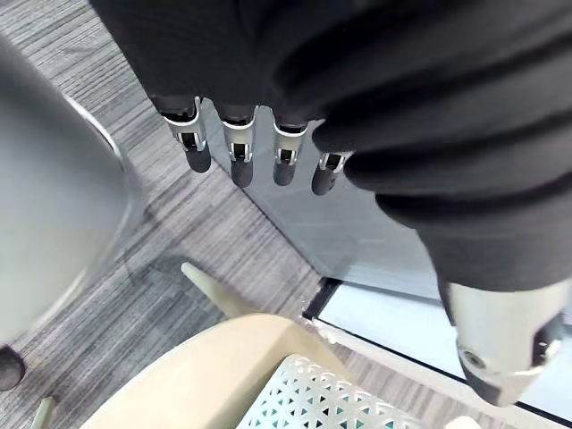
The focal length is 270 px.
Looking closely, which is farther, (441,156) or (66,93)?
(66,93)

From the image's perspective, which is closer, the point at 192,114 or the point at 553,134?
the point at 553,134

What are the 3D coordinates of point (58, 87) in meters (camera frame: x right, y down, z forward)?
(-0.478, -0.276, 0.549)

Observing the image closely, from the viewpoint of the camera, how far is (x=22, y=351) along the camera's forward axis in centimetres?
51.7

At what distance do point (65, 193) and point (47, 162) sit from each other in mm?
24

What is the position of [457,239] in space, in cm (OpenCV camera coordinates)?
(3.8, 0.4, 6.2)

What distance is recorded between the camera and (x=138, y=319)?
602 millimetres

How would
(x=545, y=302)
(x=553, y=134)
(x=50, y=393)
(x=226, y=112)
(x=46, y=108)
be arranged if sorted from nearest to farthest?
(x=553, y=134), (x=545, y=302), (x=226, y=112), (x=46, y=108), (x=50, y=393)

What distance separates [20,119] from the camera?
0.150m

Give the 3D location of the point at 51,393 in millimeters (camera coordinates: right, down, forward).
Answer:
(-481, 340, 532)

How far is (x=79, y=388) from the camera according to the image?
1.807 ft

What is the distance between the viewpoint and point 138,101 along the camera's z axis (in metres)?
0.612

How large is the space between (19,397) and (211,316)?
37.7 centimetres

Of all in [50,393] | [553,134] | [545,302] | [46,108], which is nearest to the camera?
[553,134]

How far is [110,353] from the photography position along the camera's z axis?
577mm

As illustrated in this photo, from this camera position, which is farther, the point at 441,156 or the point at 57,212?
the point at 57,212

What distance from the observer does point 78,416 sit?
548 millimetres

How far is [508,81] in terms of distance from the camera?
3.9 centimetres

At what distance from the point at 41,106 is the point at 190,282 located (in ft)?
1.773

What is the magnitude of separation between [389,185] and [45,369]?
0.755 metres

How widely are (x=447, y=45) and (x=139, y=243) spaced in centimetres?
68.3

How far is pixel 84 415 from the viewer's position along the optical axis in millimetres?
552

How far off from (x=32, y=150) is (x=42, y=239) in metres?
0.056
